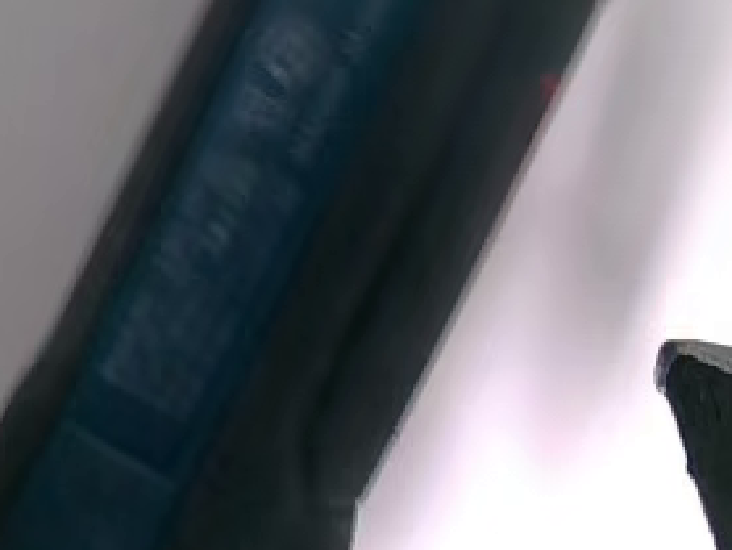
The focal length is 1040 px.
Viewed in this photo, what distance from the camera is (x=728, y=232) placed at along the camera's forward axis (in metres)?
0.130

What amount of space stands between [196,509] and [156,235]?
2.3cm

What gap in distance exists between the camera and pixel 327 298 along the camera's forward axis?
0.089 metres

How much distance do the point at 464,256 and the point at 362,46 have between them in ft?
0.072

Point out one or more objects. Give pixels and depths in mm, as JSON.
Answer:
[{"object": "electric screwdriver", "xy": [325, 217], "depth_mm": 88}]

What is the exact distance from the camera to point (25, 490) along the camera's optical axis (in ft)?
0.286

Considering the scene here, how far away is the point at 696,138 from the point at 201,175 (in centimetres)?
6.8

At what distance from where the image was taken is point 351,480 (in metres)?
0.095

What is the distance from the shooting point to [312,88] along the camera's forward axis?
8.9cm

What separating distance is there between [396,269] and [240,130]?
18 mm

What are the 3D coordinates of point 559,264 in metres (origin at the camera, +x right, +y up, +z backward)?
(0.022, 0.001, -0.127)

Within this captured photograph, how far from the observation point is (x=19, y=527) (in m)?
0.087

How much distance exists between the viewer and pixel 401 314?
0.093 metres

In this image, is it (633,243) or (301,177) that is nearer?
(301,177)

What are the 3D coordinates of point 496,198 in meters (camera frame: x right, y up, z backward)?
(0.012, 0.007, -0.101)

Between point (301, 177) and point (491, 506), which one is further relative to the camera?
point (491, 506)

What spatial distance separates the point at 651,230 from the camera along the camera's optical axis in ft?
0.422
